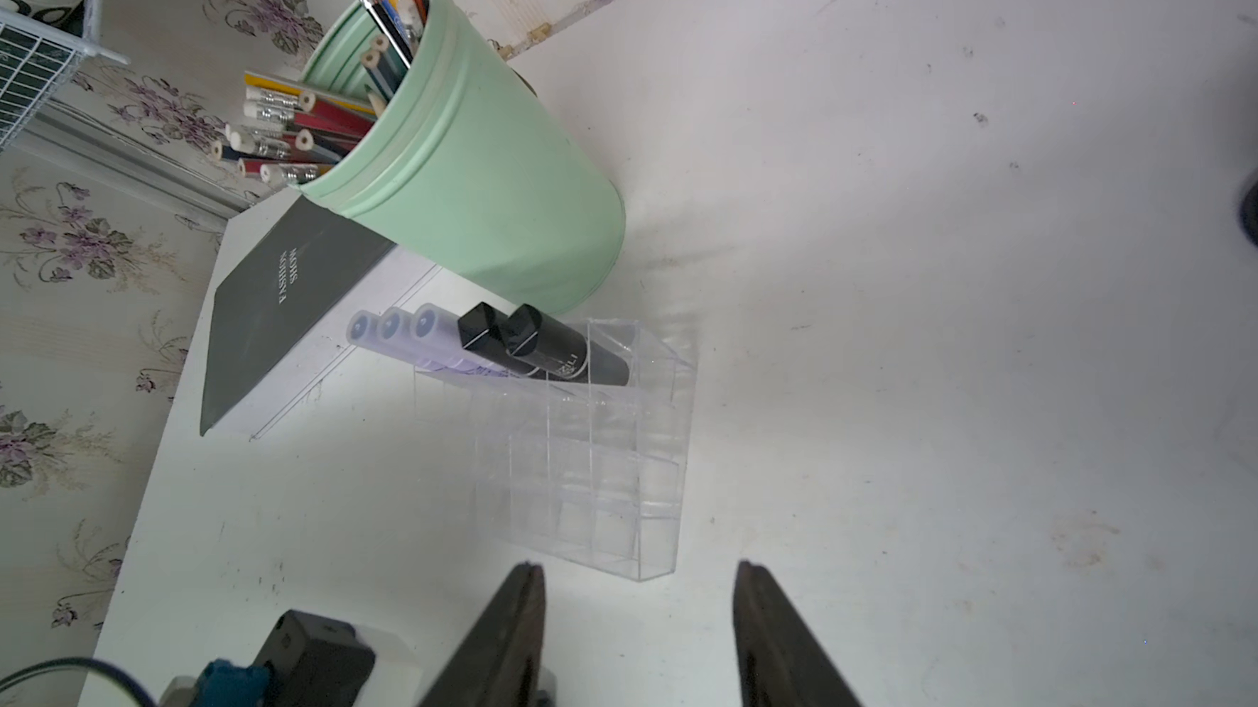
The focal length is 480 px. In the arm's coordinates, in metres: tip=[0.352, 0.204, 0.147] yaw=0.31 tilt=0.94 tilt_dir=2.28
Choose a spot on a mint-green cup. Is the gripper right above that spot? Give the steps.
Mint-green cup: at (466, 177)
Going straight down, the gripper lands at: (784, 554)
Error right in the image ≈ -0.098 m
Error up in the image ≈ 0.145 m
Image right, in the arm's axes = (cos(yaw), sin(yaw)) = (cos(0.31), sin(0.31)) = (0.952, 0.305)
Image up, in the arm's axes = (-sin(yaw), cos(yaw)) = (-0.305, 0.952)
Move = error right × image right + error up × image up = -0.098 × (0.952, 0.305) + 0.145 × (-0.305, 0.952) = (-0.138, 0.108) m
Goal = tip + move = (0.352, 0.204) + (-0.138, 0.108) = (0.214, 0.312) m
Length of the move = √((-0.138)² + 0.108²) = 0.175 m
Lined up (within 0.02 m)? 0.175 ≥ 0.02, so no
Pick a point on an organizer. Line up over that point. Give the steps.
Organizer: at (570, 475)
Going straight down, the gripper lands at: (784, 554)
Error right in the image ≈ -0.113 m
Error up in the image ≈ 0.034 m
Image right, in the arm's axes = (cos(yaw), sin(yaw)) = (cos(0.31), sin(0.31)) = (0.952, 0.305)
Image up, in the arm's axes = (-sin(yaw), cos(yaw)) = (-0.305, 0.952)
Move = error right × image right + error up × image up = -0.113 × (0.952, 0.305) + 0.034 × (-0.305, 0.952) = (-0.118, -0.002) m
Goal = tip + move = (0.352, 0.204) + (-0.118, -0.002) = (0.234, 0.202) m
Length of the move = √((-0.118)² + (-0.002)²) = 0.118 m
Already lined up (within 0.02 m)? 0.118 ≥ 0.02, so no
